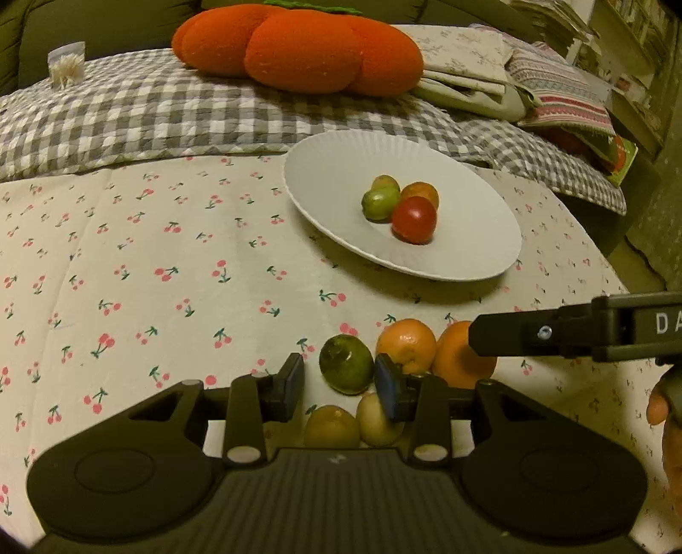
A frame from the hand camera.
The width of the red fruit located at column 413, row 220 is 4 cm.
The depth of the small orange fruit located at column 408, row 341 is 17 cm.
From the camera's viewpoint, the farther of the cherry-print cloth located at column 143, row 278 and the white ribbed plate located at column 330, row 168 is the white ribbed plate.
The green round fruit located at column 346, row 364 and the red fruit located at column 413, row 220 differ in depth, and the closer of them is the green round fruit.
